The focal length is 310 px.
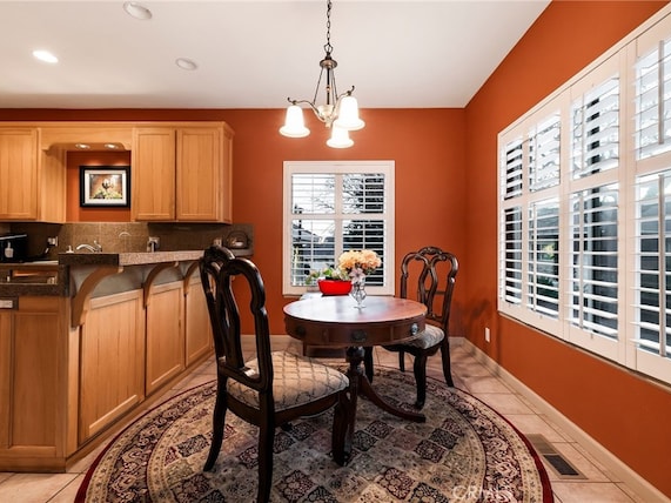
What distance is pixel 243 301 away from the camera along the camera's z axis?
3824 mm

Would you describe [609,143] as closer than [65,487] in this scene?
No

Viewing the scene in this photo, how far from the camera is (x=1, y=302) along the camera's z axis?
1498 mm

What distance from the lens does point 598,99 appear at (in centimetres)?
180

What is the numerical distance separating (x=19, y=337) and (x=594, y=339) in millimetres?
3074

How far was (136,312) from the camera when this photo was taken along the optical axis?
2.07 metres

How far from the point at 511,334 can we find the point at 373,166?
90.1 inches

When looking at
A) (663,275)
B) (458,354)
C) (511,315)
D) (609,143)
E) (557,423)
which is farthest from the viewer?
(458,354)

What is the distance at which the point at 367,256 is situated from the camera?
2110 millimetres

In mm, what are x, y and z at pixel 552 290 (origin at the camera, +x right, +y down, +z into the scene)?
(1467, 267, 2190)

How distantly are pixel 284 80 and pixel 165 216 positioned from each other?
198 cm

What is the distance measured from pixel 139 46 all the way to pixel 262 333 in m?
2.86

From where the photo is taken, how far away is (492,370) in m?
3.00

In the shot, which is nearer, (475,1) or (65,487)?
(65,487)

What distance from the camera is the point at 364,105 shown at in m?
3.72

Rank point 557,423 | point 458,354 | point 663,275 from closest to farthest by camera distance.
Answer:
point 663,275 → point 557,423 → point 458,354

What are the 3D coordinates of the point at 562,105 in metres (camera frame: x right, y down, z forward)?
(1.45, -0.94, 2.08)

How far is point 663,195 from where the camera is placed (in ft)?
4.60

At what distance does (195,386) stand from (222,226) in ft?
6.09

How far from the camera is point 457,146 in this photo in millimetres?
3819

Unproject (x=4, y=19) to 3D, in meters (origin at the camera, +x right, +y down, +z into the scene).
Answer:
(-2.54, -1.77, 2.24)

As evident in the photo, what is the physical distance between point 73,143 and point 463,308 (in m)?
4.88

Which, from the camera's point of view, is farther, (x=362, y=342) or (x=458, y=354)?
(x=458, y=354)
